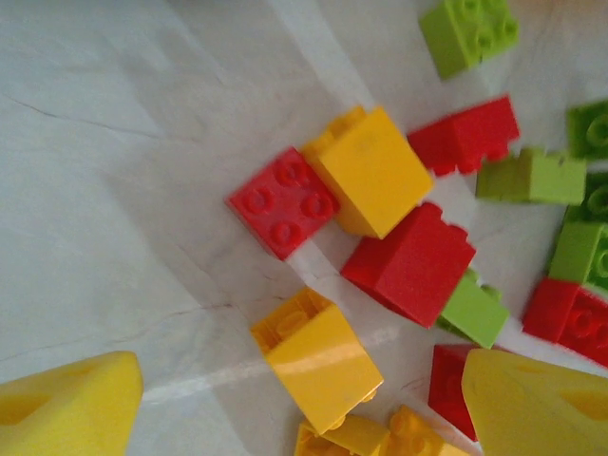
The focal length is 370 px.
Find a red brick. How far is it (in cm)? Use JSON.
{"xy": [285, 202], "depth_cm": 13.8}
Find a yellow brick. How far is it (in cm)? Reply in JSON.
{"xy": [318, 356], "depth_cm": 13.3}
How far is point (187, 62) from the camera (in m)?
0.145
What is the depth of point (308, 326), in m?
0.132
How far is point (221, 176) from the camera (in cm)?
15.1
